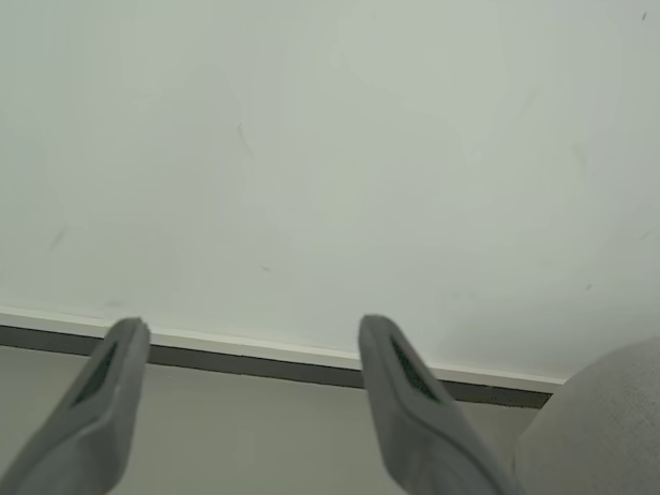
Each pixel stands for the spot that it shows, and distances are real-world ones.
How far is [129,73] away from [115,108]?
0.04 m

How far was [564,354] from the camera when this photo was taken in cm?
93.3

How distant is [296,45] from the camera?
596 mm

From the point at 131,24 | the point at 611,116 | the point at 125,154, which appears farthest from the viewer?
the point at 611,116

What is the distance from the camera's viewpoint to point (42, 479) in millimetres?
63

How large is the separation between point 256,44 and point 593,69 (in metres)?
0.40

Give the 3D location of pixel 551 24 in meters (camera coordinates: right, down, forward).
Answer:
(0.242, -0.248, 0.646)

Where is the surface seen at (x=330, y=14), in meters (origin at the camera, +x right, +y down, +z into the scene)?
(-0.002, -0.249, 0.589)

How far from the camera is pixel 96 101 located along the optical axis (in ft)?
1.89

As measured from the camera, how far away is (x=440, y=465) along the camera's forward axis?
7.6 cm

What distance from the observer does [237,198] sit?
67.2cm

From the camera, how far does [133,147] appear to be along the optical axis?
61.2 centimetres

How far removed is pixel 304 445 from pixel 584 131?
554 millimetres

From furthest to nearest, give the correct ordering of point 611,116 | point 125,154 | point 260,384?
1. point 260,384
2. point 611,116
3. point 125,154

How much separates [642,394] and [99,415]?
611mm

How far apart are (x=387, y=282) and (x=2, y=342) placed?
0.58 m

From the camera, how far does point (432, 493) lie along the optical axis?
75 mm

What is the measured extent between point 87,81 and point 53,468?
0.59m

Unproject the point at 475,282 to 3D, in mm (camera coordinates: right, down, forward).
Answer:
(210, 53, 815)

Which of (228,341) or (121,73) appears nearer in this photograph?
(121,73)

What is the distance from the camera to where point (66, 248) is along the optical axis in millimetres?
657

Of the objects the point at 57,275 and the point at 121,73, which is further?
the point at 57,275

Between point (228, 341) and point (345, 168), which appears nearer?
point (345, 168)
